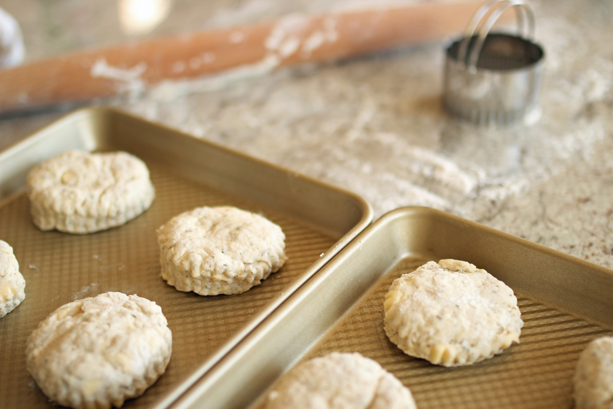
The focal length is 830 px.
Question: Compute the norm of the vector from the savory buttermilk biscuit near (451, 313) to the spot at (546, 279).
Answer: 57 millimetres

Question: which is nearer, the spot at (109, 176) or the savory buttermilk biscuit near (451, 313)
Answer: the savory buttermilk biscuit near (451, 313)

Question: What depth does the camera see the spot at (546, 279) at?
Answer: 420 millimetres

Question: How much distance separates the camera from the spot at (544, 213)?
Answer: 481 millimetres

